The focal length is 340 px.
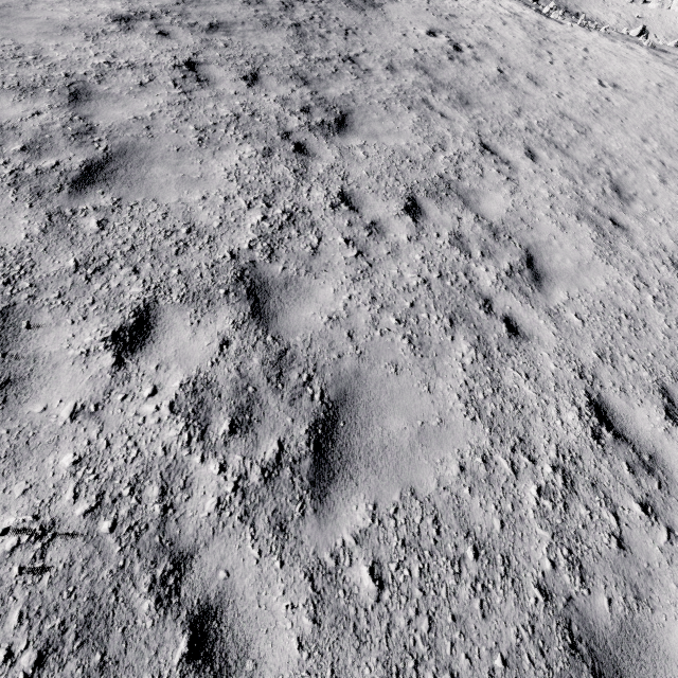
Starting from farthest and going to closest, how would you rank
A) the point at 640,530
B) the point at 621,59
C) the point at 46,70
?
the point at 621,59
the point at 46,70
the point at 640,530

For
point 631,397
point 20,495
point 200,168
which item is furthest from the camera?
point 200,168

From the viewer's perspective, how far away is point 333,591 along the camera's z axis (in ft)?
7.50

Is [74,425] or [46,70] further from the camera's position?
[46,70]

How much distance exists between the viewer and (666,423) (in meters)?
3.80

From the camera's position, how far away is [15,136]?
393 centimetres

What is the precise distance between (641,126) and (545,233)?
7.86m

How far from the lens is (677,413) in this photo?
3.91m

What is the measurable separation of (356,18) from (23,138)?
1084 centimetres

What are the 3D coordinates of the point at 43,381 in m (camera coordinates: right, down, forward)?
(-2.25, 0.33, 2.58)

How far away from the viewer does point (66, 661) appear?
1850 mm

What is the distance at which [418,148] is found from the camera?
6312 mm

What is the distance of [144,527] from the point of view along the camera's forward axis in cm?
224

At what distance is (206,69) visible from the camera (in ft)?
19.9

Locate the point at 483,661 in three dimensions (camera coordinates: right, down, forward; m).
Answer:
(0.97, 2.16, 2.27)

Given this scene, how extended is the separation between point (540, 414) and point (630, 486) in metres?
0.99

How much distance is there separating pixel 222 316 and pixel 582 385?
4010 mm

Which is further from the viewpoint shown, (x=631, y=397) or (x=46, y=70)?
(x=46, y=70)

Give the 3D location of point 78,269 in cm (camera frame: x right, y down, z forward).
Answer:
(-244, -65, 318)

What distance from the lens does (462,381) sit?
3537 mm

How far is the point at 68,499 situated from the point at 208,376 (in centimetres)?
120

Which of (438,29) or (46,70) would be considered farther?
(438,29)

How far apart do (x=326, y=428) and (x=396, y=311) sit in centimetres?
163
